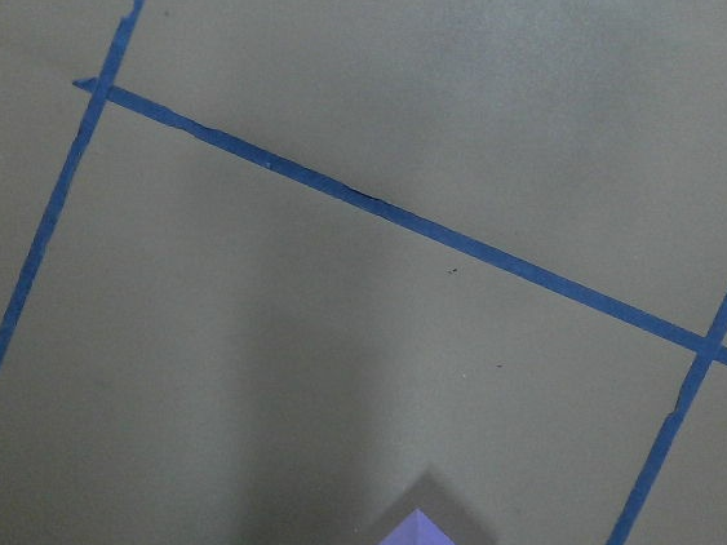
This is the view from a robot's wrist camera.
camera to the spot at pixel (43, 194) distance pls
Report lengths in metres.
Its depth is about 0.375 metres.

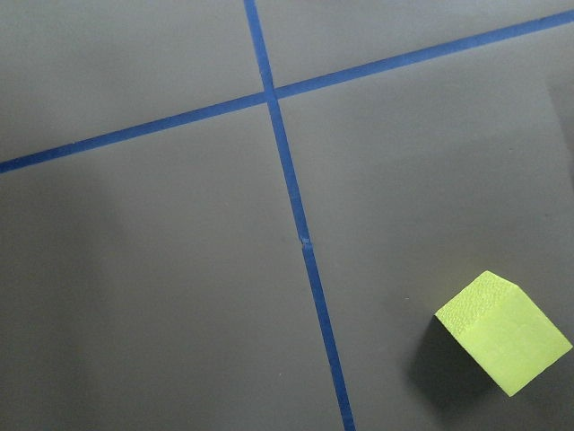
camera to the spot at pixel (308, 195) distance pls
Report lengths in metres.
Its depth is about 0.375 metres.

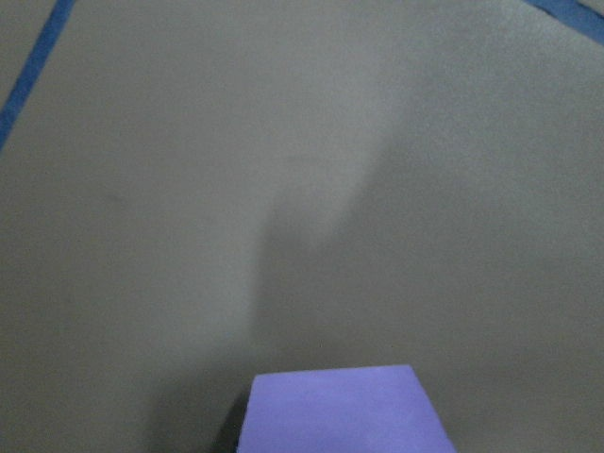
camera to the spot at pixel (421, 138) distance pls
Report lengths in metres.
Its depth is about 0.207 metres.

